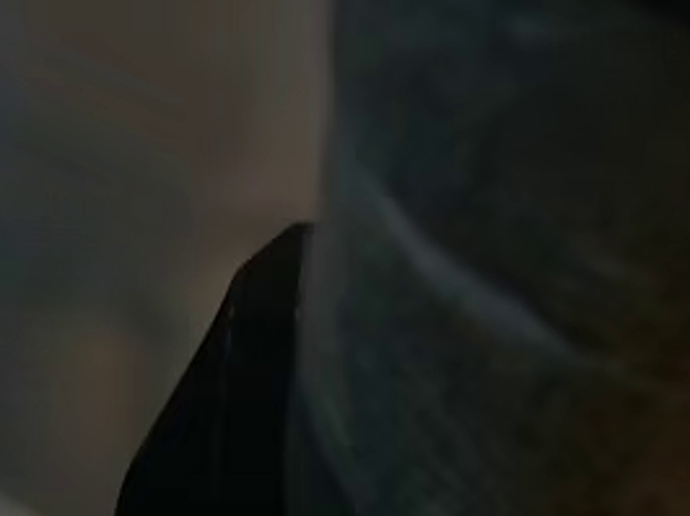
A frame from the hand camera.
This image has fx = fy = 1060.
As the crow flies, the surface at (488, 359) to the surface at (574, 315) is 0.4cm.
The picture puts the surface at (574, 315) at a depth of 4.2cm.
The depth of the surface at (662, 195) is 4.0cm.
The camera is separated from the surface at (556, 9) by 3.9cm.
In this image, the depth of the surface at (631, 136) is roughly 3.9cm.
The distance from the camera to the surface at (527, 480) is 4.6cm.
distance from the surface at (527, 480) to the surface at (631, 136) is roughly 1.6cm
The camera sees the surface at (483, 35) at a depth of 4.0cm.
